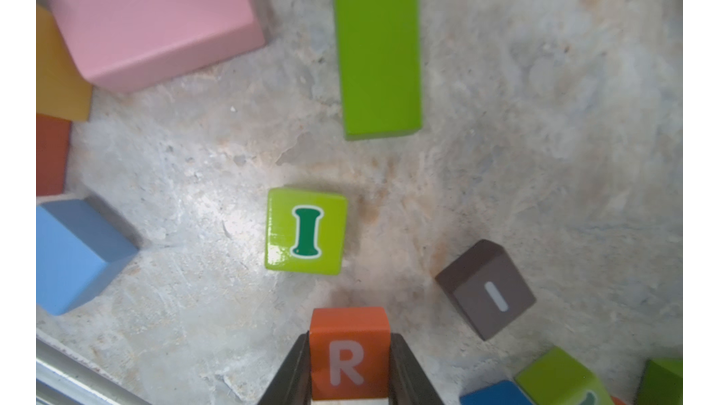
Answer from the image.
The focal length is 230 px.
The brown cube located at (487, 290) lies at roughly 9.7 cm from the camera.
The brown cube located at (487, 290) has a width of 3.0 cm.
